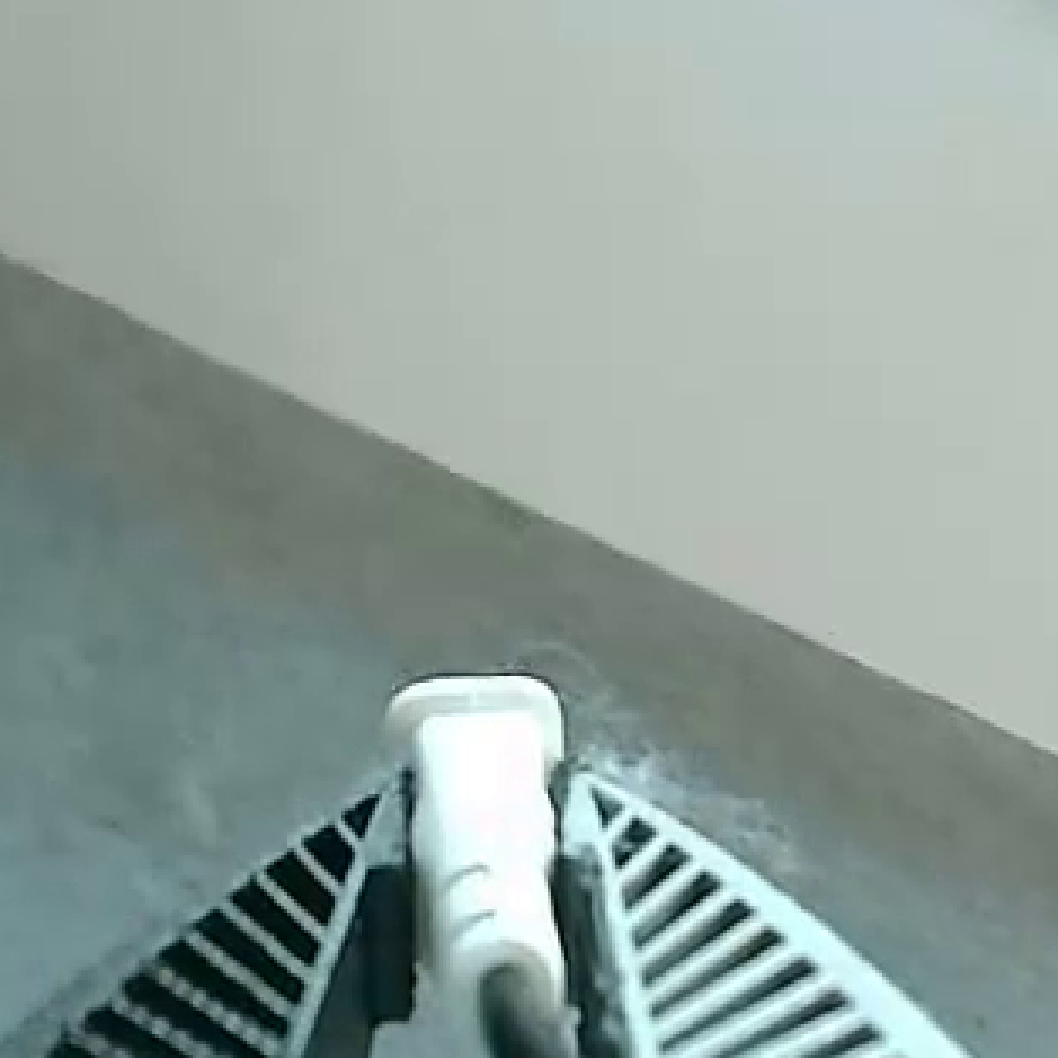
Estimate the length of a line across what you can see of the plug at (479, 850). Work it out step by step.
Real size ≈ 1.2 cm
Endpoints: (412, 851), (557, 849)
Size in the image = √((557 − 412)² + (851 − 849)²) = 145 px
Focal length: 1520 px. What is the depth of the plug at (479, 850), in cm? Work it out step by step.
Depth = focal length × real size ÷ size in the image = 1520 × 1.2 ÷ 145 = 12.6 cm
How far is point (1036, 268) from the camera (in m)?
0.448
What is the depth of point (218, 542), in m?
0.425
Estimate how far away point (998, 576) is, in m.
0.499
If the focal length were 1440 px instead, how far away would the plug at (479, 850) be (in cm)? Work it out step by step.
Depth = focal length × real size ÷ size in the image = 1440 × 1.2 ÷ 145 = 11.9 cm
